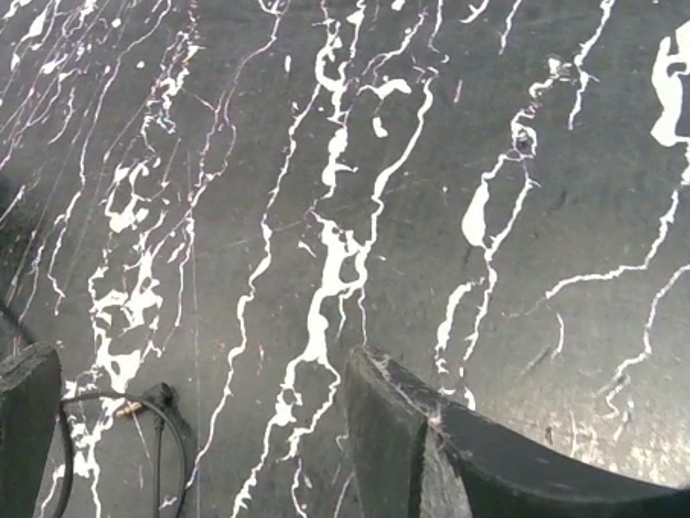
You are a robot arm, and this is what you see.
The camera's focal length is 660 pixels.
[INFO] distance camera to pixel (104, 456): 0.289 m
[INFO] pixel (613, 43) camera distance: 0.280 m
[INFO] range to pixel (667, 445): 0.221 m
